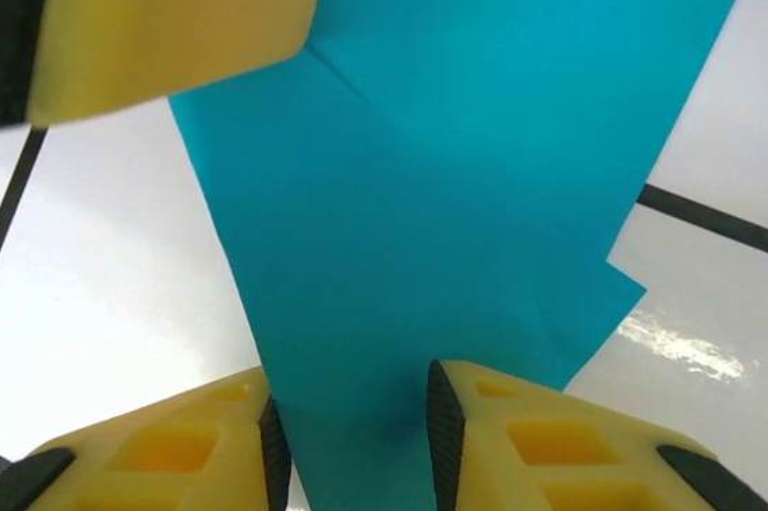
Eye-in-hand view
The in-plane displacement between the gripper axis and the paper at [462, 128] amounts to 1.9 centimeters to the right and 3.7 centimeters up.
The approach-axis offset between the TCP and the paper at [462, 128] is 2.8 centimeters.
